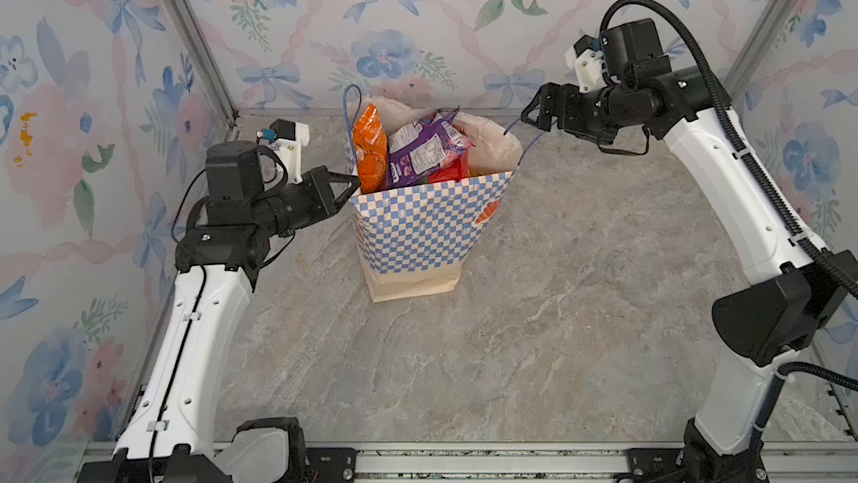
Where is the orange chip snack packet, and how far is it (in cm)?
(372, 140), 83.9 cm
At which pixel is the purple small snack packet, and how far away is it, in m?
(417, 149), 0.841 m
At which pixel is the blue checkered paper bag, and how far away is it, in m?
(415, 240), 0.812 m
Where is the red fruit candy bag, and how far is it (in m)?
(461, 166), 0.799 m
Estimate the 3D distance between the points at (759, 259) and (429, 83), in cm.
83.7
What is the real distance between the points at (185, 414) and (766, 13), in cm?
119.1
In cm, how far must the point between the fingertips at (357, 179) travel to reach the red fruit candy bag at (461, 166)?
16.2
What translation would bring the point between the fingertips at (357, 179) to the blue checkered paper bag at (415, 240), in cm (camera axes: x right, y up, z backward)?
8.5, -9.7, -5.0
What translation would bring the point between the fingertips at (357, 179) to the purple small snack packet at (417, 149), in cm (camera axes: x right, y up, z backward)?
8.6, 4.8, -8.0
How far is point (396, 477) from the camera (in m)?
0.768
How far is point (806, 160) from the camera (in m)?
0.971
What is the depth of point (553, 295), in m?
0.943
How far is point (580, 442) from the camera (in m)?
0.792
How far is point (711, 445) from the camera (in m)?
0.649
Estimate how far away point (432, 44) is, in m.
1.133
